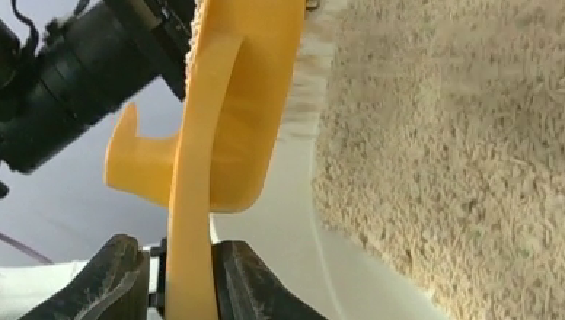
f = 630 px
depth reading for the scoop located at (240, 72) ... 7.9 inches
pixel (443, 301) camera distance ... 11.8 inches
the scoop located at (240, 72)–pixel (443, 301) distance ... 6.3 inches
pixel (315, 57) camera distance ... 16.1 inches
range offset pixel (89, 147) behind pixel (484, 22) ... 19.7 inches
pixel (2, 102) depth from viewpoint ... 13.1 inches
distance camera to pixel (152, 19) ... 13.3 inches
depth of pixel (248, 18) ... 8.0 inches
